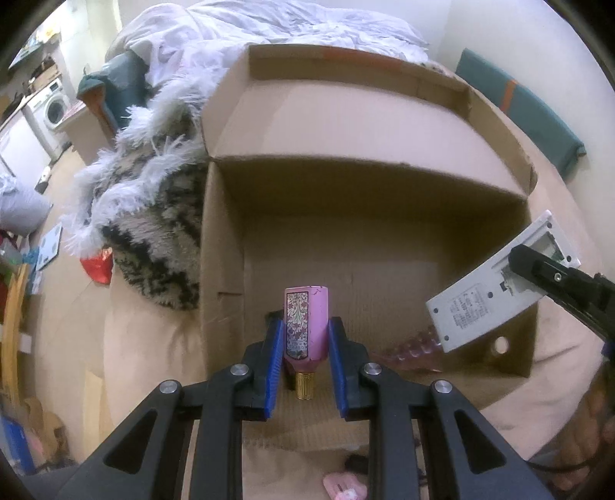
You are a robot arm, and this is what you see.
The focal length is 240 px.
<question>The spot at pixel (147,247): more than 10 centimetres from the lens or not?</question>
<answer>yep</answer>
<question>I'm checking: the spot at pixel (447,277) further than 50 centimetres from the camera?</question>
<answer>nope</answer>
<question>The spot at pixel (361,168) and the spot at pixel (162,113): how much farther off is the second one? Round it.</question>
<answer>Depth difference is 3 centimetres.</answer>
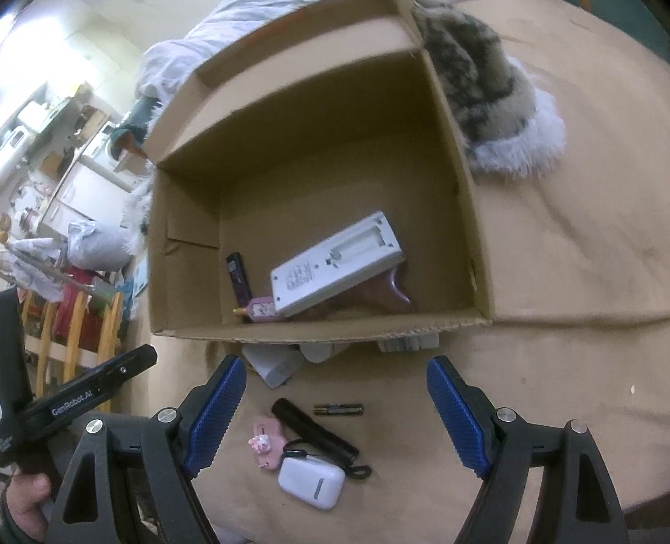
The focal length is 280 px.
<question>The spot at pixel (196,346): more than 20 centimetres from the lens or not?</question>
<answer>yep</answer>
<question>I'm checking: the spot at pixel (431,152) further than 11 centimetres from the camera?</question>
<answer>yep</answer>
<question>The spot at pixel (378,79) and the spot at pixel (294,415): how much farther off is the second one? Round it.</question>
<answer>Depth difference is 5 centimetres.</answer>
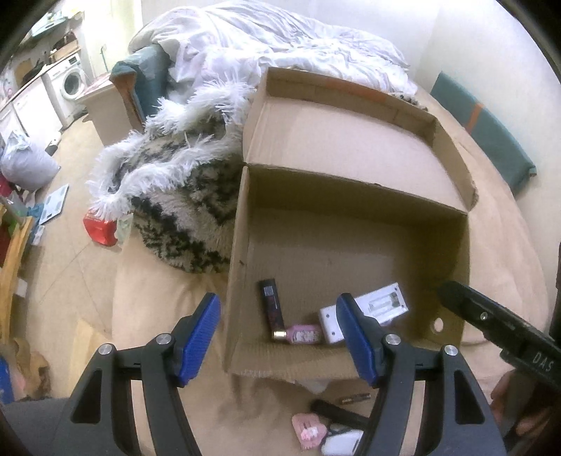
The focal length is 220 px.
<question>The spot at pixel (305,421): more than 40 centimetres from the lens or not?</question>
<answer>nope</answer>
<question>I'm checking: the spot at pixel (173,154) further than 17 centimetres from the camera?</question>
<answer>yep</answer>
